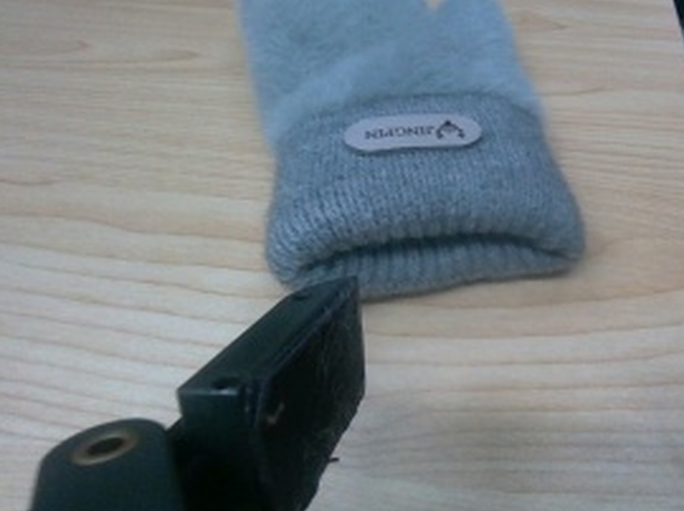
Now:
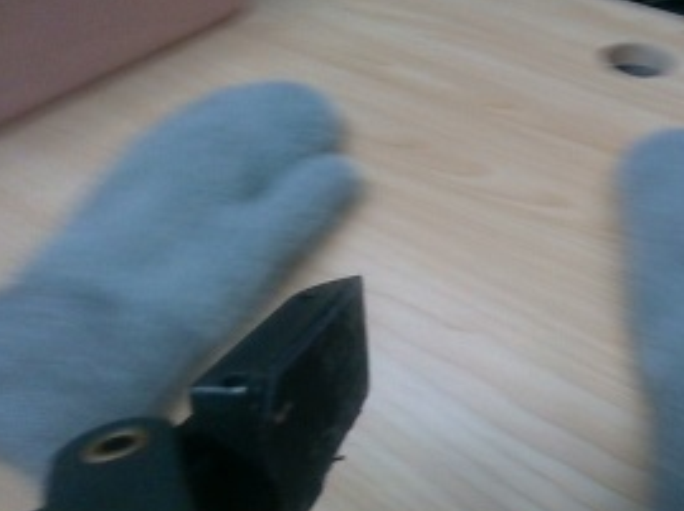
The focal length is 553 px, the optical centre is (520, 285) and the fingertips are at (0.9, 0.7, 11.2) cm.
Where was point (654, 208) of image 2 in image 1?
[265, 0]
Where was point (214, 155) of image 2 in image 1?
out of view
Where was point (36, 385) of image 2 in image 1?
out of view
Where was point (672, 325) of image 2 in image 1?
[294, 97]
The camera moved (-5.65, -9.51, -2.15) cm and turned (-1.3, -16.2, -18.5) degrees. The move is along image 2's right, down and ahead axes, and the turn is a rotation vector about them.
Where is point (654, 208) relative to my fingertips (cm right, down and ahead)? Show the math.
In image 1: (265, 0)
Lens distortion: small
Corrected for the turn = (265, 0) rotated by (1.3, 16.2, 18.5) degrees = (530, -37)
Shift in y = -37 - 208 = -245 px
Pixels from centre = -37 - 285 = -322 px
Depth = (focal length * move down - pixels from centre * move ahead) / shift = (553 * (-9.51) - (-322) * (-2.15)) / (-245) = (-5259.03 - 692.3) / (-245) = -5951.33 / (-245) = 24.3 cm
Right of the camera = (x - centre x) * depth / focal length = (654 - 520) * 24.3 / 553 = 5.9 cm
Down from the camera = (y - centre y) * depth / focal length = (208 - 285) * 24.3 / 553 = -3.4 cm
From the fingertips = (right, down, depth) - fingertips = (5.9, -3.4, 24.3) - (0.9, 0.7, 11.2) = (5.0, -4.1, 13.1) cm
Between the fingers? no
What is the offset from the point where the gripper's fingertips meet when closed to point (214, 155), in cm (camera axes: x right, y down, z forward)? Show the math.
In image 1: out of view, so can't triangulate
Estimated depth: about 24.8 cm
Right of the camera: about -13.9 cm
Down from the camera: about -5.9 cm
From the fingertips = (right, down, depth) - fingertips = (-13.9, -5.9, 24.8) - (0.9, 0.7, 11.2) = (-14.8, -6.6, 13.6) cm
Between the fingers? no
